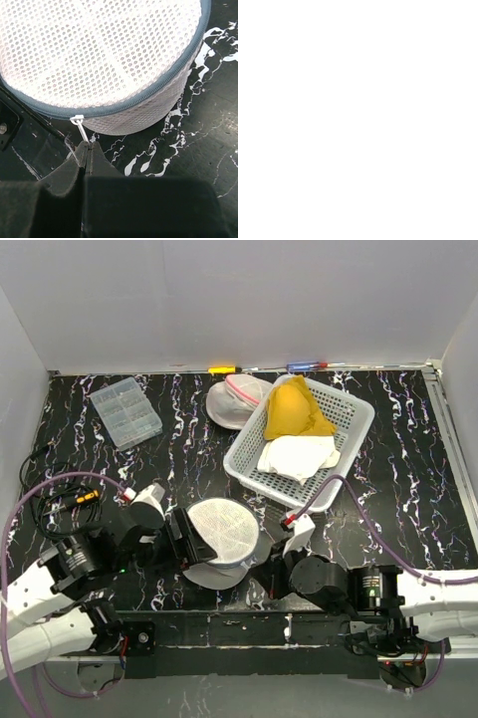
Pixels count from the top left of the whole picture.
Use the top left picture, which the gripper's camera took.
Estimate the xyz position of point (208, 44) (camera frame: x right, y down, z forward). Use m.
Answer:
(0.102, -0.086, 0.256)

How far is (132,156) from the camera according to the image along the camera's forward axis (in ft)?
0.870

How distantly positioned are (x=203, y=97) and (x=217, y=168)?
7.7cm

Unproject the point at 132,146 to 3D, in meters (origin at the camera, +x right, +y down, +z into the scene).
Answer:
(0.016, 0.035, 0.267)

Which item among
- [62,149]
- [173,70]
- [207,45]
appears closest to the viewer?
[173,70]

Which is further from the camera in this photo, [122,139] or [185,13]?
[122,139]

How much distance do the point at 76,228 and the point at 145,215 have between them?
0.049 metres

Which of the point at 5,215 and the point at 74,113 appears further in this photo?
the point at 74,113

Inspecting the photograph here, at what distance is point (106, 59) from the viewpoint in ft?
0.470

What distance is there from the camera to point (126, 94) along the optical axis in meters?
0.137

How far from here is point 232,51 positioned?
0.245 metres

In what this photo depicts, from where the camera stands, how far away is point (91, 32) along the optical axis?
150mm

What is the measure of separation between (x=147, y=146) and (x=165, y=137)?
0.024 m

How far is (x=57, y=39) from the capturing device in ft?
0.498

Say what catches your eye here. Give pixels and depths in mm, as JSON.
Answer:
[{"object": "grey-blue zip", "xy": [128, 106], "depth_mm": 140}]

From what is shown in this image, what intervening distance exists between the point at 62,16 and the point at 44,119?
208mm

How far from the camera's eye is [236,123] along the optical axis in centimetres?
23.0

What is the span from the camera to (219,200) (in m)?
0.033
